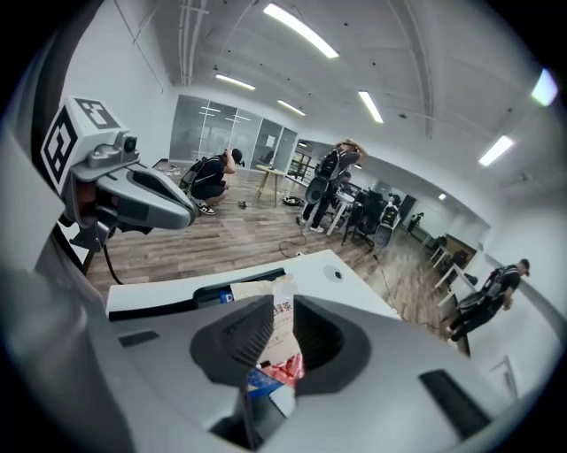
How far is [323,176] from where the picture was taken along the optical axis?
1.897 meters

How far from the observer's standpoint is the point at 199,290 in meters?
0.139

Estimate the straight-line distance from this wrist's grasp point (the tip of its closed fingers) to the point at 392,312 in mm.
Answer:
406

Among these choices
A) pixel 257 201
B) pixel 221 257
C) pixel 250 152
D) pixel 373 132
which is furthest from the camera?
pixel 250 152

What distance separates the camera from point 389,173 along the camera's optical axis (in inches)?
150.27

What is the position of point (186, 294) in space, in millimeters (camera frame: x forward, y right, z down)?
(190, -172, 114)

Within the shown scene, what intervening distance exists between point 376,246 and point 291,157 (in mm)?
5307

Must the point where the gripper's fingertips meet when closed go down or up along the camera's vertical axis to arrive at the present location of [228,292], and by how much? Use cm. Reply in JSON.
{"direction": "down", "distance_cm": 2.7}

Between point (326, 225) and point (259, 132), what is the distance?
15.042 feet

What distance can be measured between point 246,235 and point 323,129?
528.5 centimetres

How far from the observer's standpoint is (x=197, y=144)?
12.229 ft

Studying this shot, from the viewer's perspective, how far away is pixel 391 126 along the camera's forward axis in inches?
110.06

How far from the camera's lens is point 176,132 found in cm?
309.9

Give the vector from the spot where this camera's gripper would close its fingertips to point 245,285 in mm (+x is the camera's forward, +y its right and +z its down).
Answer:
(51, -42, 18)

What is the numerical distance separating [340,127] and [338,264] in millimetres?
5484

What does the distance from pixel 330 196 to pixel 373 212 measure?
84.9 centimetres

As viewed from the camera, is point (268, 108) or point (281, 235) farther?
point (268, 108)

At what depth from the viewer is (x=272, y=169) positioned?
2373mm

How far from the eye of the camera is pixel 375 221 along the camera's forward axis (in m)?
2.084

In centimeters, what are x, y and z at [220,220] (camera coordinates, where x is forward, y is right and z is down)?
(171.8, -88.3, -11.5)

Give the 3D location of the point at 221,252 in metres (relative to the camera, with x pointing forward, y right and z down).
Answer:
(1.277, -0.650, 0.239)

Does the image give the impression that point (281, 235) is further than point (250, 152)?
No

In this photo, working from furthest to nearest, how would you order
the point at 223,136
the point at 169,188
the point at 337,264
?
the point at 223,136, the point at 337,264, the point at 169,188

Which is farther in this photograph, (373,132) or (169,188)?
(373,132)

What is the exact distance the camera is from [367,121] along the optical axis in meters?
3.236

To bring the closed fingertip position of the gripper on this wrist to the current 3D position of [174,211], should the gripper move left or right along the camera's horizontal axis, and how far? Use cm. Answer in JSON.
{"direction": "left", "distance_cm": 10.0}

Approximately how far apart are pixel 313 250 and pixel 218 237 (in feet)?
4.029
